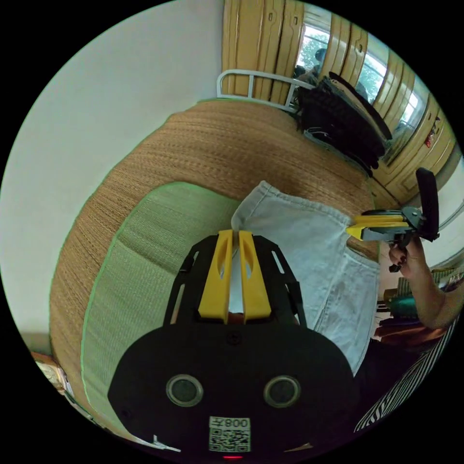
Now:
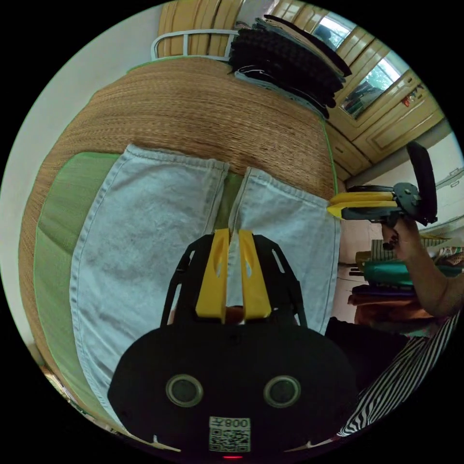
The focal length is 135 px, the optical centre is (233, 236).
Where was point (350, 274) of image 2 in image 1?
[378, 311]
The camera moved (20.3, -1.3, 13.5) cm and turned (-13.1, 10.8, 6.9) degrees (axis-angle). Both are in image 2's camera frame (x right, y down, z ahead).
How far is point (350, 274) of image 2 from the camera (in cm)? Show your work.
Match in image 1: (378, 311)
Lens distortion: too large to triangulate
Depth by eye ≈ 110.6 cm
